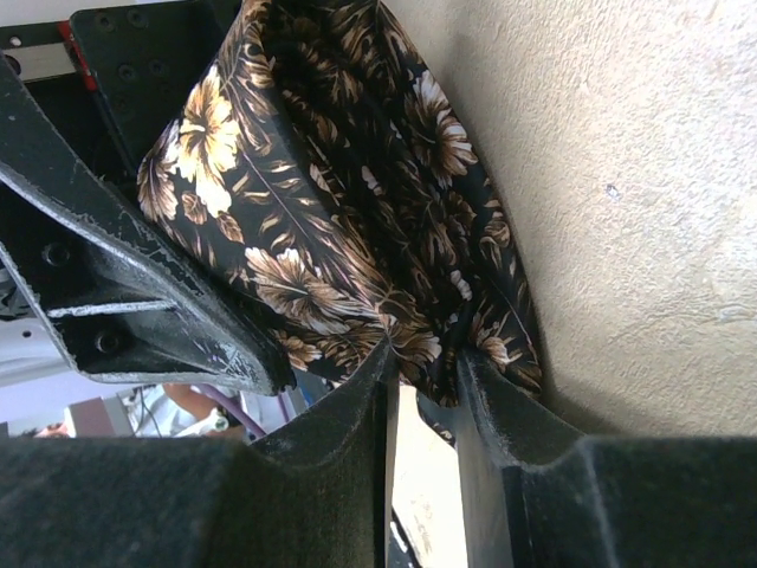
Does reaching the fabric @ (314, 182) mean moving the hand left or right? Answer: left
